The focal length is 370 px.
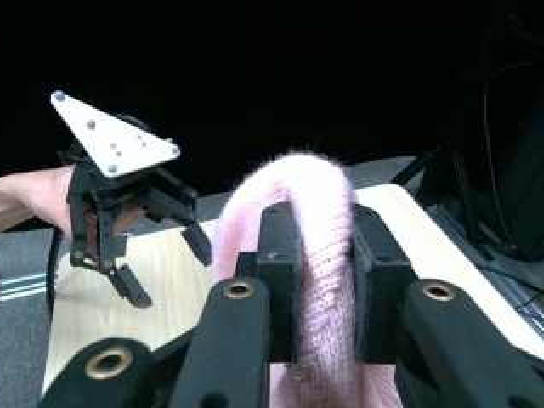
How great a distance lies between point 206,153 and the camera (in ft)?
4.194

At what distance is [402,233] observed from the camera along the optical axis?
610mm

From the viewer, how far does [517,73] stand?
123.0 cm

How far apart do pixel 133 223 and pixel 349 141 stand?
123.9 cm

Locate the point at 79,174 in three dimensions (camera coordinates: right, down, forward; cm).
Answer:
(-15.3, -2.4, 29.6)

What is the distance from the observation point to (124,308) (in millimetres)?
498

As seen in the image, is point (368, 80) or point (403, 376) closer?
point (403, 376)

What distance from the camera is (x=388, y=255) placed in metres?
0.079

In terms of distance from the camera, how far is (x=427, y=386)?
0.067m

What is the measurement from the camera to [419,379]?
6.9cm

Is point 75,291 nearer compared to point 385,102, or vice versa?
point 75,291

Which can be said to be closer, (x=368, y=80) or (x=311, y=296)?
(x=311, y=296)

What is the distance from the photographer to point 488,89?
1.347 m

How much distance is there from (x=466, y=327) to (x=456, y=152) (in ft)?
5.282

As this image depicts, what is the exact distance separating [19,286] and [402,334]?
1.543 m

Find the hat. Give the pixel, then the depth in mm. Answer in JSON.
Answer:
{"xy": [320, 281], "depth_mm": 88}

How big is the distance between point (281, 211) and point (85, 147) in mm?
212

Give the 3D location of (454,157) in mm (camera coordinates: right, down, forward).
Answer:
(746, -191, 1487)
